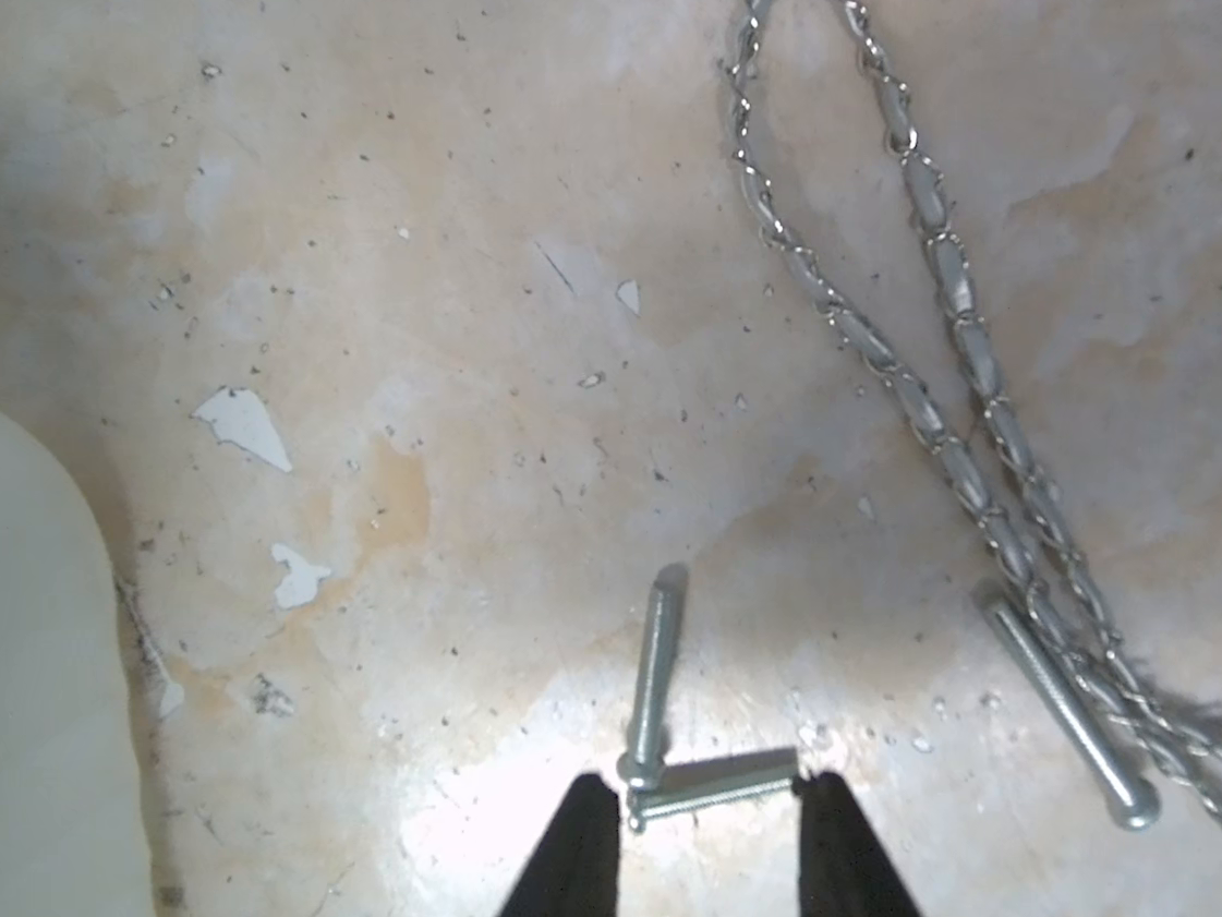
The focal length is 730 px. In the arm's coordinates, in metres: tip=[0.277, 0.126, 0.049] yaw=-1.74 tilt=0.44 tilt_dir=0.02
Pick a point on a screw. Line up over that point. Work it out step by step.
Screw: at (665, 600)
Spot straight below the gripper: (687, 692)
Gap right in the picture ≈ -0.004 m
Gap up in the picture ≈ 0.016 m
Picture right, in the arm's axes = (cos(yaw), sin(yaw)) = (cos(-1.74), sin(-1.74)) = (-0.168, -0.986)
Picture up, in the arm's axes = (-sin(yaw), cos(yaw)) = (0.986, -0.168)
Move = gap right · picture right + gap up · picture up = -0.004 · (-0.168, -0.986) + 0.016 · (0.986, -0.168) = (0.016, 0.001) m
Goal = tip + move = (0.277, 0.126) + (0.016, 0.001) = (0.293, 0.127) m
Distance to move = √(0.016² + 0.001²) = 0.016 m
Lined up already (within 0.02 m)? 0.016 < 0.02, so yes
